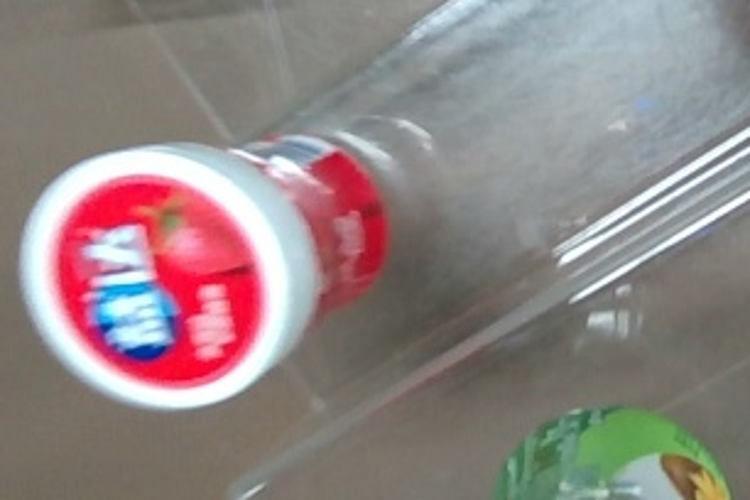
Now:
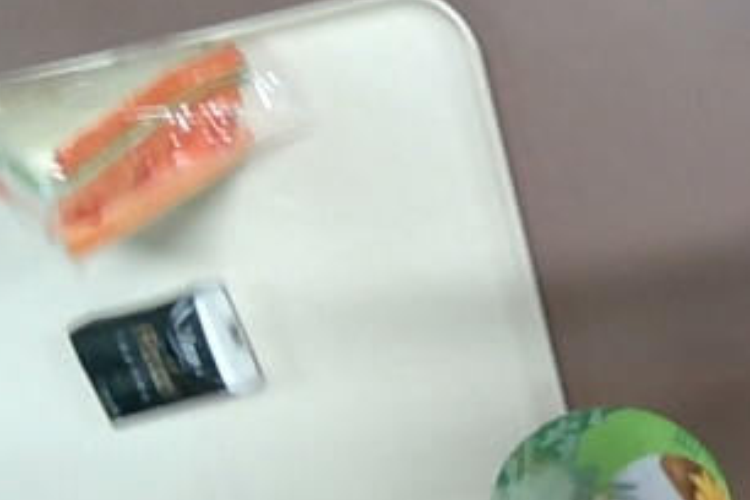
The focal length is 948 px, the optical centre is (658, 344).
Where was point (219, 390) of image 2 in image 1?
out of view
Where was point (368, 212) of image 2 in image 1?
out of view
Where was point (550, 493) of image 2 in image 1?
moved
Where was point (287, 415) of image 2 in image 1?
out of view
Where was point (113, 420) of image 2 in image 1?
out of view
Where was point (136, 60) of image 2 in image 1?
out of view
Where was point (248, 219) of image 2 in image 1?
out of view
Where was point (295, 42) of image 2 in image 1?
out of view
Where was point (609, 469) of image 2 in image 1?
moved
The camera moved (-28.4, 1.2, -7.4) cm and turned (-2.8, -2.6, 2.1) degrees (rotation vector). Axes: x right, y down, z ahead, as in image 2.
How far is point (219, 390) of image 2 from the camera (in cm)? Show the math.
Same point in image 1: out of view, so can't triangulate
Depth: about 47.8 cm
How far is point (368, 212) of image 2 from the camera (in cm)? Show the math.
Same point in image 1: out of view, so can't triangulate
Depth: about 45.8 cm
